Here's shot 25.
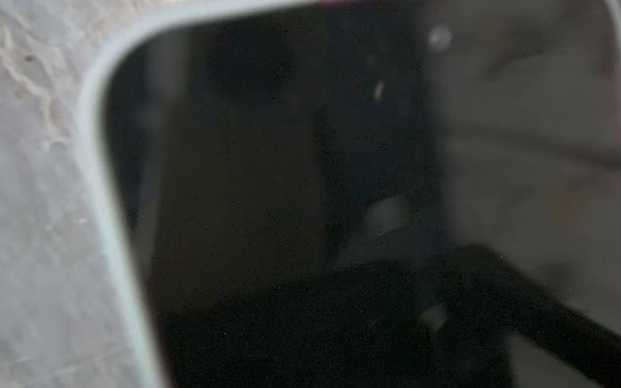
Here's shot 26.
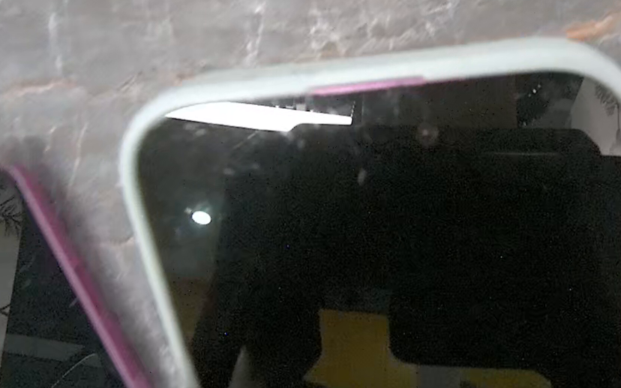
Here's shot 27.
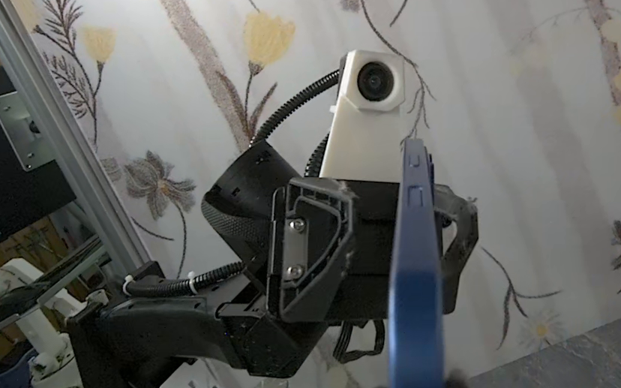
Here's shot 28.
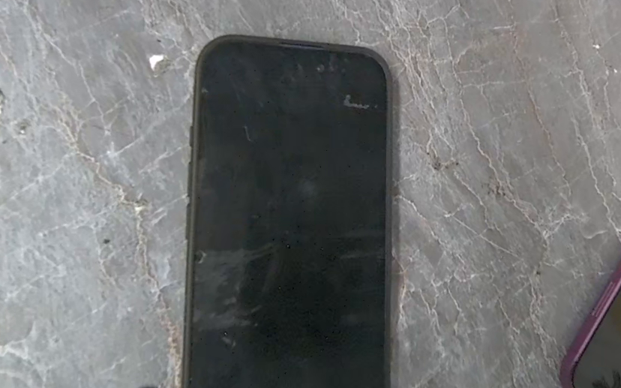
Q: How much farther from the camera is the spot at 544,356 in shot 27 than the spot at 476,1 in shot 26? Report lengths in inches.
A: 23.0 in.
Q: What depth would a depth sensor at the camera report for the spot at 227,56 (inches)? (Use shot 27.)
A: 29.2 in.
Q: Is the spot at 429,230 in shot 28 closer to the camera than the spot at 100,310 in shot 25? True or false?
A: False.
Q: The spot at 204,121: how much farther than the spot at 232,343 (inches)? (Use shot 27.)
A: 14.1 in.
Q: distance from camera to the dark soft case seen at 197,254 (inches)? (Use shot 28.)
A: 7.6 in.
